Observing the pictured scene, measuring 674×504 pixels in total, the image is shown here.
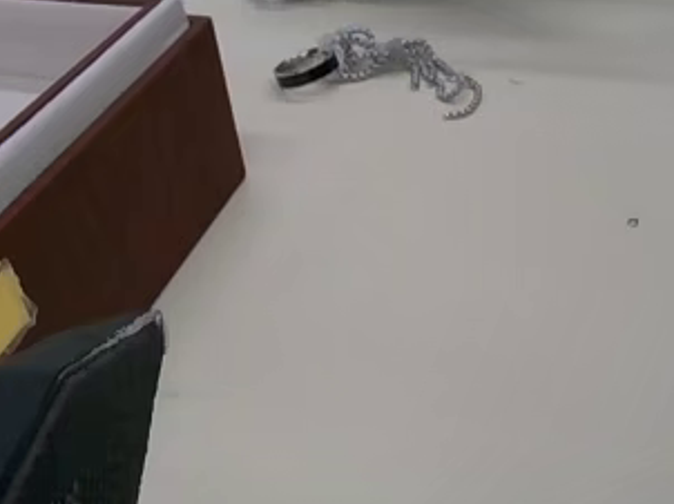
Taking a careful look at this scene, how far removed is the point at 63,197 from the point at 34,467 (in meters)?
0.12

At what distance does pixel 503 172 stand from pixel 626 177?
0.03 m

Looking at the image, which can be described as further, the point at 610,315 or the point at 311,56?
the point at 311,56

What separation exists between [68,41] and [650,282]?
161 millimetres

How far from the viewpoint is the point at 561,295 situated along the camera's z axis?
8.11 inches

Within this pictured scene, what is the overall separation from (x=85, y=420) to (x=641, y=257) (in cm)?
16.7

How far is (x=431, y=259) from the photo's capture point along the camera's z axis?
0.725 ft

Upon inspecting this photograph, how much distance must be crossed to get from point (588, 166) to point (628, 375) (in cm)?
7.7

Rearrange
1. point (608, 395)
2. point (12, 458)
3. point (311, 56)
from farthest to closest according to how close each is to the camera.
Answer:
1. point (311, 56)
2. point (608, 395)
3. point (12, 458)

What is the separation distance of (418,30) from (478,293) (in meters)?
0.14

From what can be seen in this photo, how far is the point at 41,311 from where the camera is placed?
0.18 metres

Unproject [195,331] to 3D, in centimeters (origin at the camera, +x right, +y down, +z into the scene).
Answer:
(-3.4, 1.9, 21.3)

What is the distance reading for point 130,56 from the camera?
20.3 cm

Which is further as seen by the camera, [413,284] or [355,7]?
[355,7]

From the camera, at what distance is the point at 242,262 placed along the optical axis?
0.757 feet

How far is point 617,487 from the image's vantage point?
165mm

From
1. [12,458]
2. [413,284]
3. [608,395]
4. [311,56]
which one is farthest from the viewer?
[311,56]

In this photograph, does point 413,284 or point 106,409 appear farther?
point 413,284

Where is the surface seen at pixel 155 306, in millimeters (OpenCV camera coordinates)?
(-45, 14, 221)

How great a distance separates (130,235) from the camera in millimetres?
206

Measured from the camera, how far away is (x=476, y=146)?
0.841ft

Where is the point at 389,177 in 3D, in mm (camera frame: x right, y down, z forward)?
(15, -21, 250)

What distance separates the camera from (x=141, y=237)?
0.21 meters
